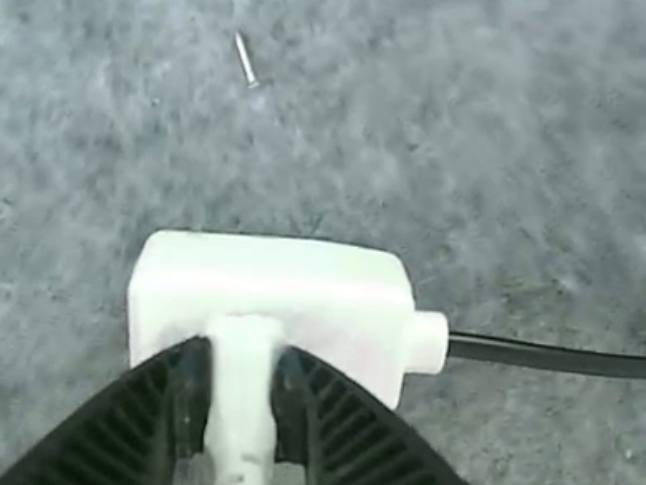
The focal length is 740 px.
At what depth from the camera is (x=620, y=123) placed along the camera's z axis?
5.69 inches

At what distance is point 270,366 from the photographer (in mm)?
127

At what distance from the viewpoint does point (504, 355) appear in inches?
5.78

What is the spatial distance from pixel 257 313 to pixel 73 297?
4.3cm

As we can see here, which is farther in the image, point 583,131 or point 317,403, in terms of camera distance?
point 583,131

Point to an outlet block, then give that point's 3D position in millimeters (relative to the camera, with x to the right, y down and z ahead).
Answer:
(269, 292), at (-9, 9, 128)

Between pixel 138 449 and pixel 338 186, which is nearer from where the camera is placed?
pixel 138 449

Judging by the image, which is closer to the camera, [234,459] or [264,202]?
[234,459]

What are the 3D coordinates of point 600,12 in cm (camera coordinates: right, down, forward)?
(5.0, -4.1, 13.7)

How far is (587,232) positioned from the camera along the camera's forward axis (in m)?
0.152

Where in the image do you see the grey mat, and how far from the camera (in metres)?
[575, 48], 0.139 metres

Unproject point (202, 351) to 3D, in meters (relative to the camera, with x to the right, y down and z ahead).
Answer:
(-0.020, 0.018, 0.124)

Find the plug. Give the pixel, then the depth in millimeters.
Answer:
[242, 421], 121 millimeters

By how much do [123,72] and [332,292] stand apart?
5.6 centimetres

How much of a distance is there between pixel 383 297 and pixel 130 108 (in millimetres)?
59

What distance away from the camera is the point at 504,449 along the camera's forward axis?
156 millimetres

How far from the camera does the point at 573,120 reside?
0.144 metres

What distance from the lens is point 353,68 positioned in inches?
5.46

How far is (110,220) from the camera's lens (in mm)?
145

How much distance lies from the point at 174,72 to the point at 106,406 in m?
0.063
